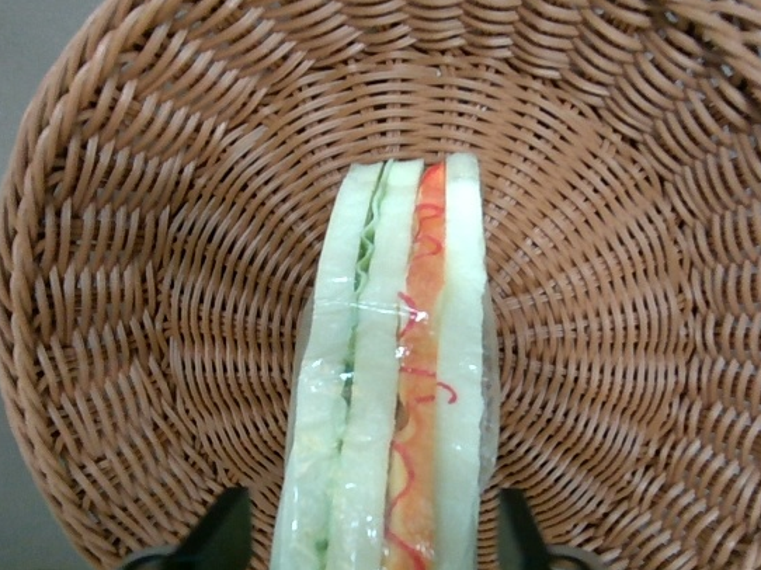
[request] Using clock directions with 12 straight ahead, is the round reddish-brown woven basket at column 135, row 271 nearer 9 o'clock or 3 o'clock for someone in front of the camera facing it?
[reply] 3 o'clock
[request] Assuming grippers parked at each side edge of the image and the closer one picks things up, will the right gripper pick up the round reddish-brown woven basket at column 135, row 271?
[reply] no
